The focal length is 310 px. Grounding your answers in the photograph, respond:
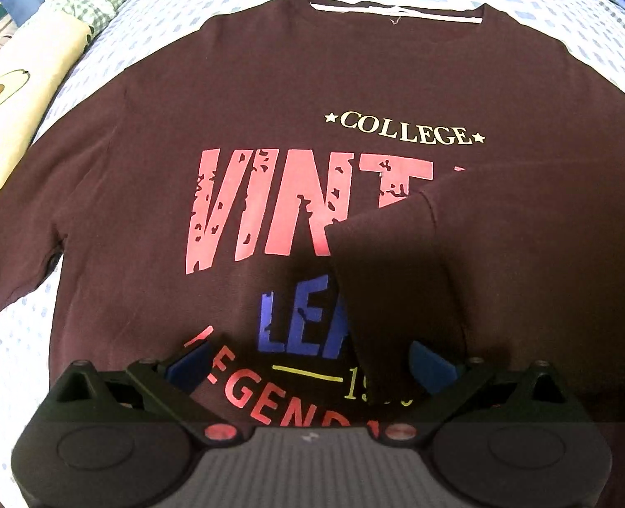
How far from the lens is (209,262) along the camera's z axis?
0.586ft

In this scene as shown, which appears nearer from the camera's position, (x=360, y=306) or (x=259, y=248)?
(x=360, y=306)

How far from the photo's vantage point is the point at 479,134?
17.0 centimetres

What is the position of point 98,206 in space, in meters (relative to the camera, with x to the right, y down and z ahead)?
(-0.181, -0.042, 0.214)

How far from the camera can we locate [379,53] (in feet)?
0.685

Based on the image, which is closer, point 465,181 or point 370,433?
point 370,433

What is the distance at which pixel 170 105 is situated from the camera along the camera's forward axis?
232 millimetres

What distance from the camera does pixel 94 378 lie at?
70 mm

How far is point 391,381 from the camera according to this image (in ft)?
0.456

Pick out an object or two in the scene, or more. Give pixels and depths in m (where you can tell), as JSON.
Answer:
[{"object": "dark maroon long-sleeved shirt", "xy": [184, 119], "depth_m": 0.222}, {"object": "checked bed sheet", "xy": [14, 355]}, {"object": "avocado-print pillow", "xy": [14, 85]}]

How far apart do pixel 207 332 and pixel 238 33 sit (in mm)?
282

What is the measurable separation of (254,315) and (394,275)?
77mm

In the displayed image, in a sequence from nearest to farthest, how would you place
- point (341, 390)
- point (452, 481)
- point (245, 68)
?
point (452, 481), point (341, 390), point (245, 68)

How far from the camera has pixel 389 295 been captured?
147 millimetres

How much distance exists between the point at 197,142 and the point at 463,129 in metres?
0.188

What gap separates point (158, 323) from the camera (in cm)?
17.1

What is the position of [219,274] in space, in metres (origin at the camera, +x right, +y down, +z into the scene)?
(-0.054, 0.012, 0.175)

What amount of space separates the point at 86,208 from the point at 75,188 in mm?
40
